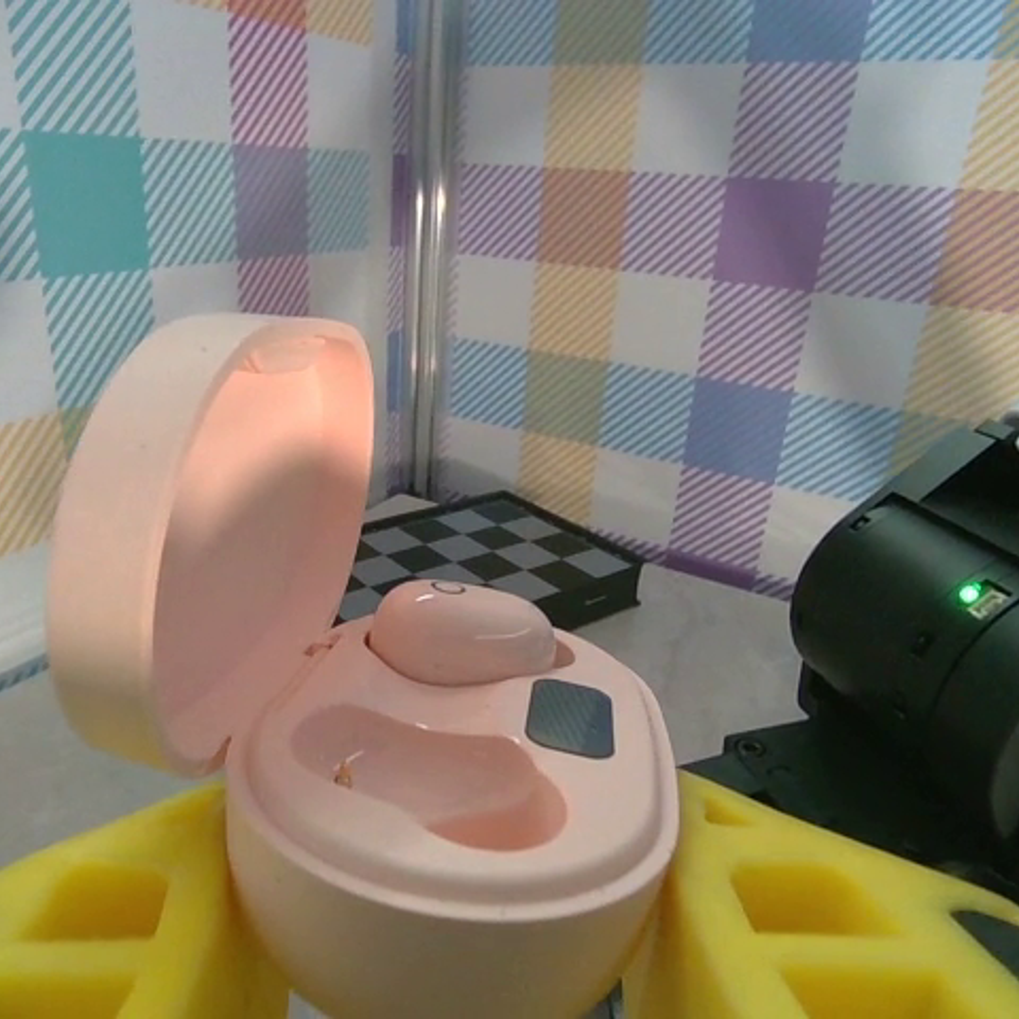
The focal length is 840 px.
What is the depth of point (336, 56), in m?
0.715
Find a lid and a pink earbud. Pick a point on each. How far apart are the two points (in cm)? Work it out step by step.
Lid: pixel (215, 487), depth ≈ 8.1 cm
Pink earbud: pixel (442, 631), depth ≈ 8.7 cm
Gap across the image ≈ 2.7 cm
Depth gap = 8.7 - 8.1 = 0.6 cm
Distance = √(gap across the image² + depth gap²) = √(2.7² + 0.6²) = 2.8 cm
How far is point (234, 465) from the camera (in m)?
0.084
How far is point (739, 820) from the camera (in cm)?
7.3
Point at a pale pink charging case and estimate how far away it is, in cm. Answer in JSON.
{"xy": [438, 865], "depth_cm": 5.7}
